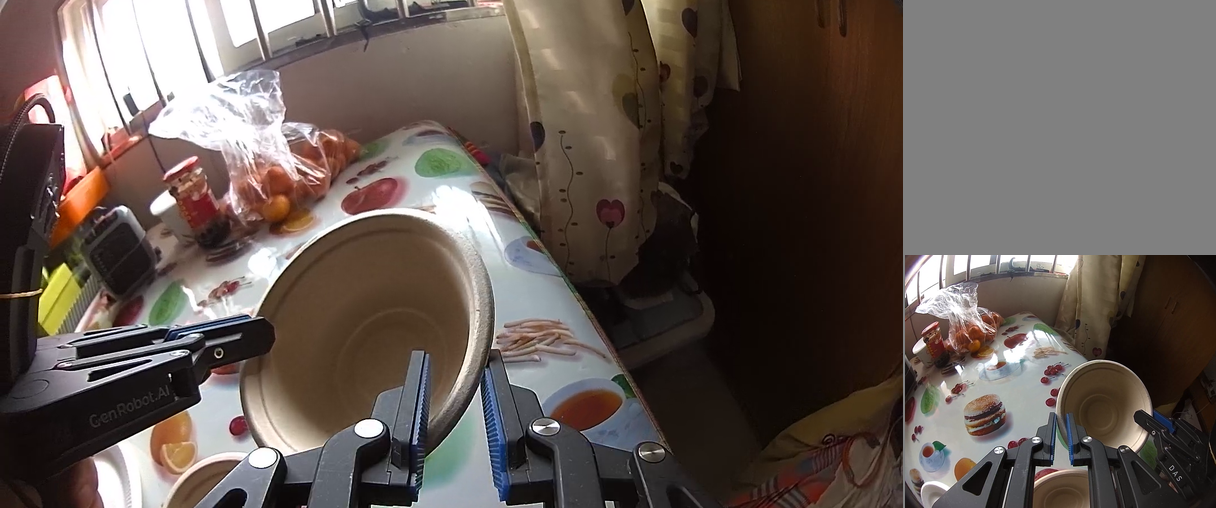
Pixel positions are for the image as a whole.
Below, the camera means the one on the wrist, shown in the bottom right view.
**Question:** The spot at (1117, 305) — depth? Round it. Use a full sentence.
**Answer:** Along the camera's viewing axis, the spot at (1117, 305) is 16 inches out.

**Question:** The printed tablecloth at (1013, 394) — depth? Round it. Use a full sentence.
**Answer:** Along the camera's viewing axis, the printed tablecloth at (1013, 394) is 9 inches out.

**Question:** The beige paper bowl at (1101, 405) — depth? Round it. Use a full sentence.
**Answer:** Along the camera's viewing axis, the beige paper bowl at (1101, 405) is 7 inches out.

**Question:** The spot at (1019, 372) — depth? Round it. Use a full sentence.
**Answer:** Along the camera's viewing axis, the spot at (1019, 372) is 11 inches out.

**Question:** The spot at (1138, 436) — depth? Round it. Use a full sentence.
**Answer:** Along the camera's viewing axis, the spot at (1138, 436) is 5 inches out.

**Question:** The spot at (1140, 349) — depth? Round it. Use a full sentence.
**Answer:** Along the camera's viewing axis, the spot at (1140, 349) is 27 inches out.

